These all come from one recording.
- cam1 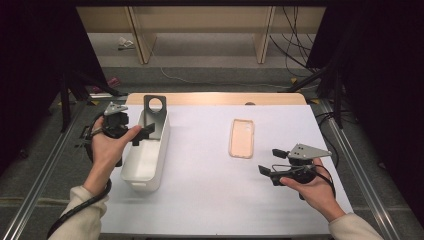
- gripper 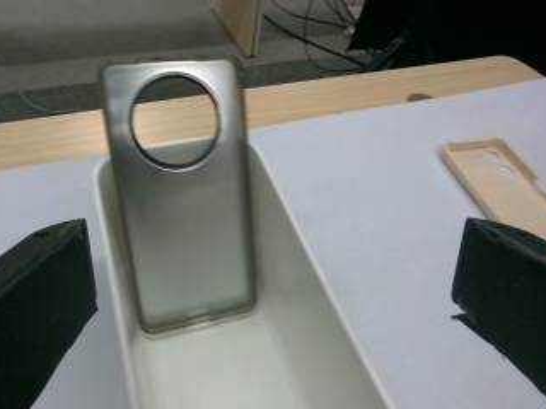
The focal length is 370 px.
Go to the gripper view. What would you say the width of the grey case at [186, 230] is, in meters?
0.079

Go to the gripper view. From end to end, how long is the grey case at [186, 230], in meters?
0.165

